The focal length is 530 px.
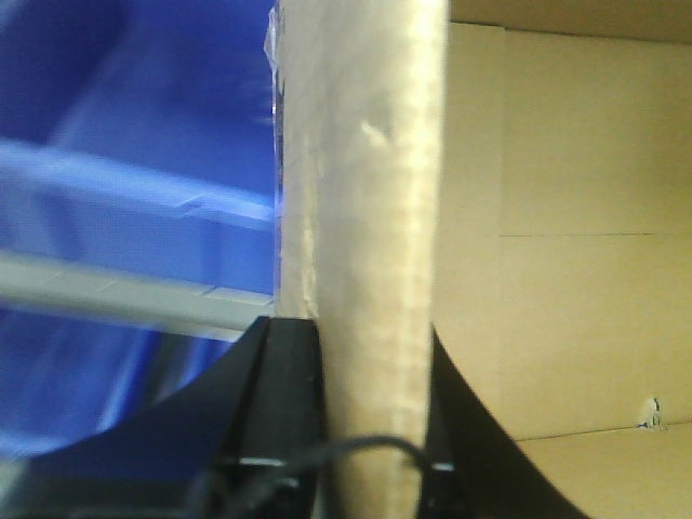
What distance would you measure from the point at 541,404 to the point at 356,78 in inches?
12.09

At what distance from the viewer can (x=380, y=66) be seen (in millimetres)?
70

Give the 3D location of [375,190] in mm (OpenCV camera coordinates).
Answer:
(6, -6, 70)

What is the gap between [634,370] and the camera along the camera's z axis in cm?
34.4

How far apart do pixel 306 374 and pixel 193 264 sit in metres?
0.46

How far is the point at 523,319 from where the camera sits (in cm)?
32.6

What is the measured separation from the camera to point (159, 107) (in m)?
0.72

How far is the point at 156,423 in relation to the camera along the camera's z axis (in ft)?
0.23

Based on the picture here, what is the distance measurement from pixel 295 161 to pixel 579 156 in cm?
25.1

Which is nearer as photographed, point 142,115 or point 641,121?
point 641,121

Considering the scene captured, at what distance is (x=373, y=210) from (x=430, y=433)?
3.1cm

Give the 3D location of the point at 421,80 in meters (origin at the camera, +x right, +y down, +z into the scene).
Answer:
(0.011, -0.019, 0.064)

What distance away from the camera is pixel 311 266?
0.11 m

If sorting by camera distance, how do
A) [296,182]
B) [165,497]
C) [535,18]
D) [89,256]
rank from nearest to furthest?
[165,497] → [296,182] → [535,18] → [89,256]

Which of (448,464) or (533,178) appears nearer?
(448,464)

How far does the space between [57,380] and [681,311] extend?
0.86 m

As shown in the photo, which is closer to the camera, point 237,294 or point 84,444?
point 84,444

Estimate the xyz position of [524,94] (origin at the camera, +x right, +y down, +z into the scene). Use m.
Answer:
(0.116, -0.086, 0.325)

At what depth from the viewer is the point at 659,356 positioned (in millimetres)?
349

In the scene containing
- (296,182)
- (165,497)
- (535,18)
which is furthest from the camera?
(535,18)

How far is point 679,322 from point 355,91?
361 mm

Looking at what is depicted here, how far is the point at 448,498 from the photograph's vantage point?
0.210 ft

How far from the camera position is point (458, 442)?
0.07 metres
